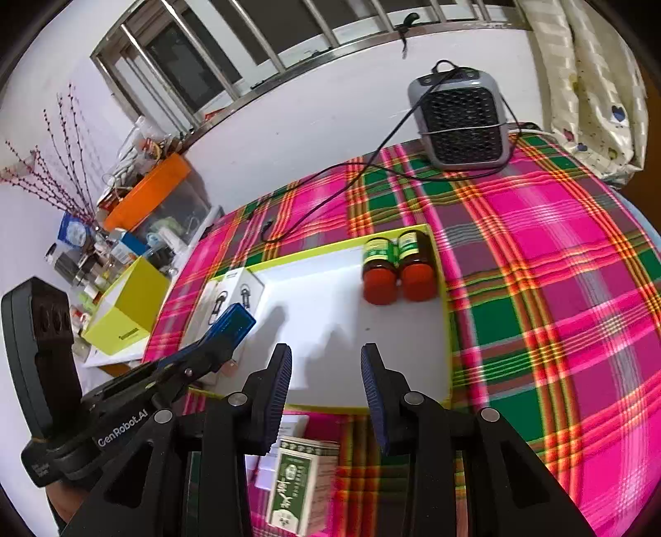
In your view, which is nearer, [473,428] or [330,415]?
[473,428]

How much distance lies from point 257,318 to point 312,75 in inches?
21.83

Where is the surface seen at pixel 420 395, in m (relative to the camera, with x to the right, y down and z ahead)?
(0.032, 0.039, 0.079)

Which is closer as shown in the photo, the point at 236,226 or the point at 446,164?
the point at 446,164

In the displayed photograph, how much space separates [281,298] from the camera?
278 mm

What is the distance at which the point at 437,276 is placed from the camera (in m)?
0.185

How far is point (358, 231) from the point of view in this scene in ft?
0.977

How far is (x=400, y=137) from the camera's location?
1.804 feet

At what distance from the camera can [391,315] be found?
0.670 feet

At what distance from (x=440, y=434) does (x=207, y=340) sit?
153mm

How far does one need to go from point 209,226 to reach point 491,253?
612 mm

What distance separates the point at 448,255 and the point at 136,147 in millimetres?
744

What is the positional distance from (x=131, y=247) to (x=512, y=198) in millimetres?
793

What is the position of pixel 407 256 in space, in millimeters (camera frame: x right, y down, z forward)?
(63, -22, 196)

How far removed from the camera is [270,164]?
628mm

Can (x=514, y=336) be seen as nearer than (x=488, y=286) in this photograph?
Yes

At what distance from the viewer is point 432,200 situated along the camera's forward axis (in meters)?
0.271

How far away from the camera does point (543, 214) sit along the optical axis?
18.7 cm

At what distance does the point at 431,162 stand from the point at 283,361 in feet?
1.057

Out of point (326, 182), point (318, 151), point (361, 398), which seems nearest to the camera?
point (361, 398)

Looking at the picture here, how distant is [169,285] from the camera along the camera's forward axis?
49.4 centimetres

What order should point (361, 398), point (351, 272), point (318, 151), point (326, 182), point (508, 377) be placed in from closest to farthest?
point (508, 377), point (361, 398), point (351, 272), point (326, 182), point (318, 151)

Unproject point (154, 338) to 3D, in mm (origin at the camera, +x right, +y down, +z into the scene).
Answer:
(-318, 100, 380)
